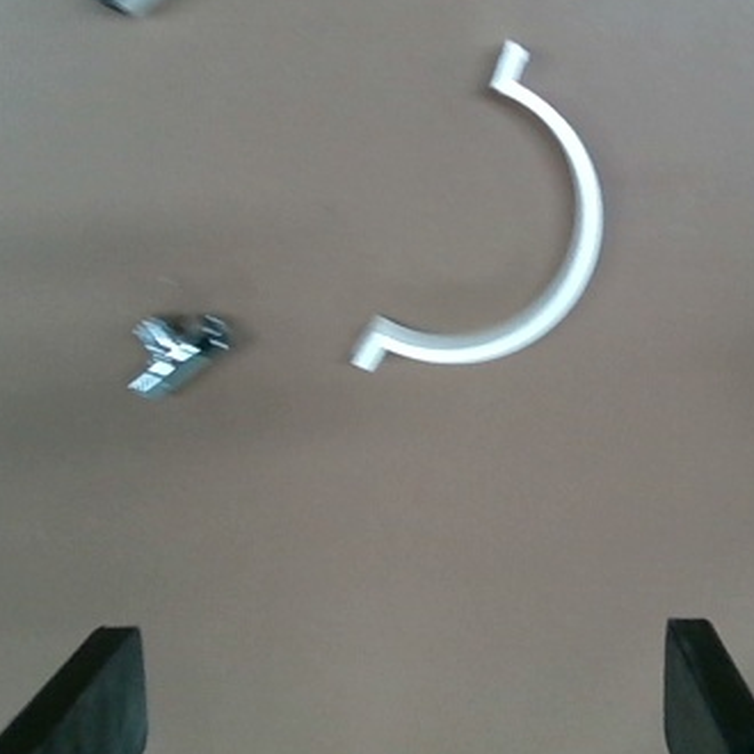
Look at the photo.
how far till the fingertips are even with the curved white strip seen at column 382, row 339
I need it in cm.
32.9
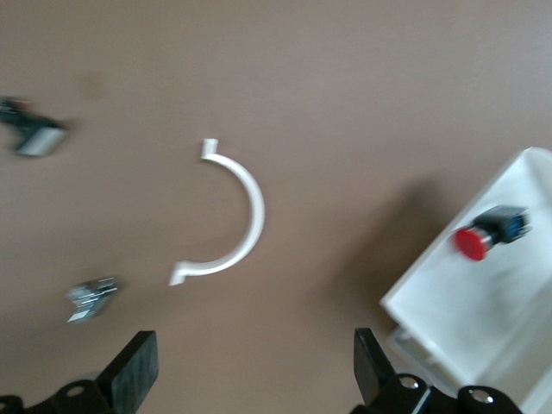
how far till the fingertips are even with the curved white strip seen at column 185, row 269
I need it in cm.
26.9
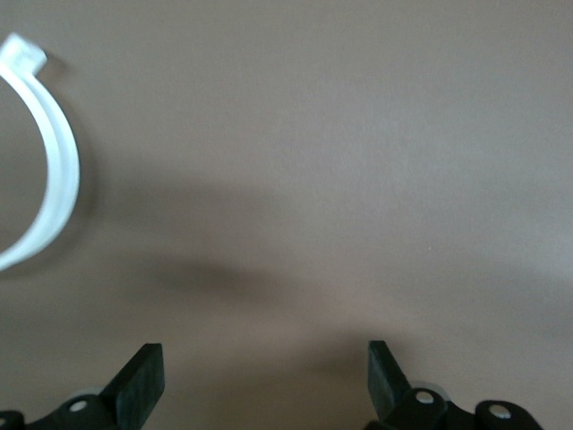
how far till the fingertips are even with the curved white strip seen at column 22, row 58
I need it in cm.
7.1
